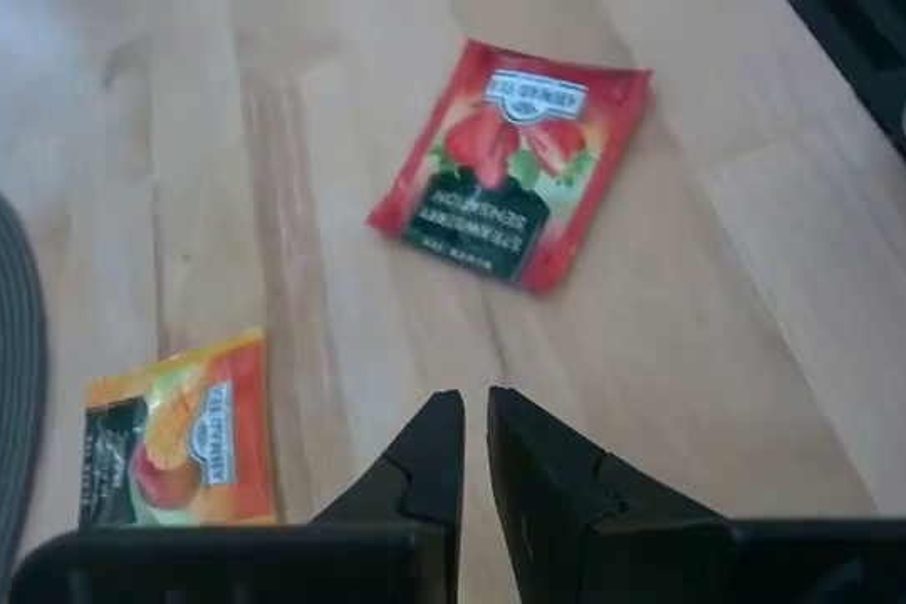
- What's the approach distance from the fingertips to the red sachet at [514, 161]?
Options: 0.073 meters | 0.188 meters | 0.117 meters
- 0.073 meters
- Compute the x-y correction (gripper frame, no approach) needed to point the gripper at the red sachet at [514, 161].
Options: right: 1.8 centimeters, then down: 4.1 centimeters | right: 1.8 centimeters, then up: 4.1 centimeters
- right: 1.8 centimeters, then up: 4.1 centimeters
